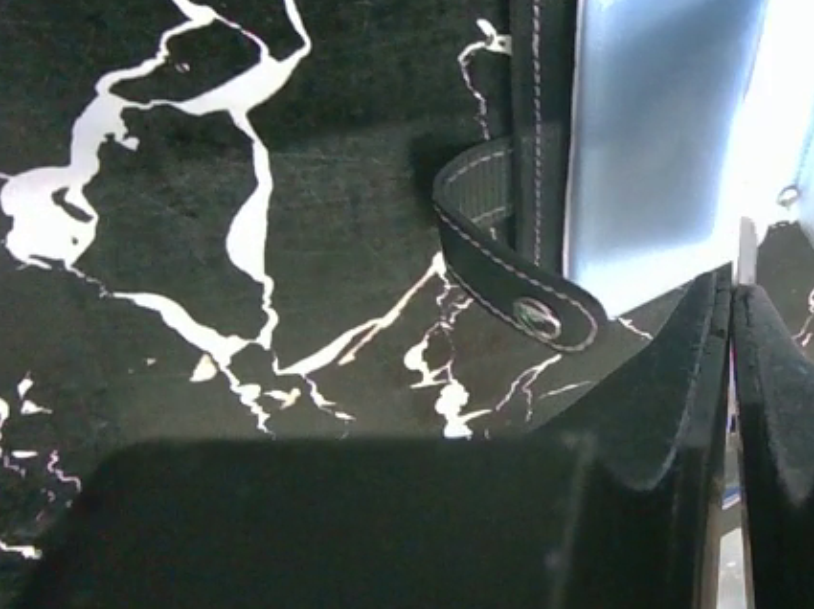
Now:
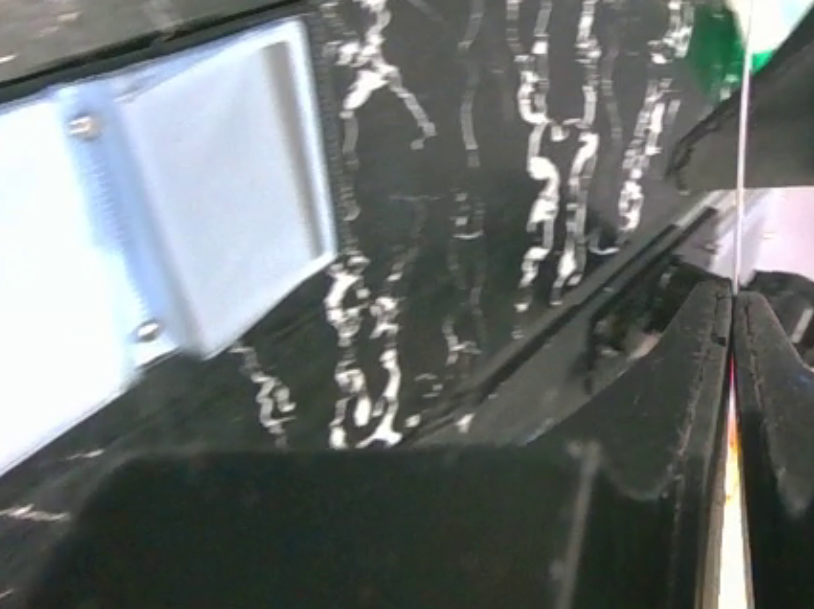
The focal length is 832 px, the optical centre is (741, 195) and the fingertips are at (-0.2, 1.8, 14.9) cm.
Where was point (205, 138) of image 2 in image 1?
out of view
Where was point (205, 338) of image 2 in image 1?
out of view
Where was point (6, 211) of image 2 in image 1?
[766, 45]
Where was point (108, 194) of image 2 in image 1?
out of view
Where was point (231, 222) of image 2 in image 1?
out of view
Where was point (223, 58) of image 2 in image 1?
out of view
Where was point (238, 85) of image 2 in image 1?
out of view
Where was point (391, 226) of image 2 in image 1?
out of view
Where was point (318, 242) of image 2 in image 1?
out of view
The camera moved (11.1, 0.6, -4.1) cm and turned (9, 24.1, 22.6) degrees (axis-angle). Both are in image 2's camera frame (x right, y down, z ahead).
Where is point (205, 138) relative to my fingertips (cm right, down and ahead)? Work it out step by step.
Match in image 1: out of view, so can't triangulate
Depth by eye: about 24.8 cm
Right of the camera: about -16.2 cm
Down from the camera: about -1.7 cm
From the fingertips = (right, down, depth) - fingertips = (-16.2, -1.7, 24.8) - (-0.2, 1.8, 14.9) = (-16.0, -3.5, 9.9) cm
Between the fingers? no
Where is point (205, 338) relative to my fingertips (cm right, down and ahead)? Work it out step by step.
Match in image 1: out of view, so can't triangulate
Depth by eye: about 26.9 cm
Right of the camera: about -17.6 cm
Down from the camera: about 4.7 cm
From the fingertips = (right, down, depth) - fingertips = (-17.6, 4.7, 26.9) - (-0.2, 1.8, 14.9) = (-17.4, 2.9, 12.0) cm
Between the fingers? no
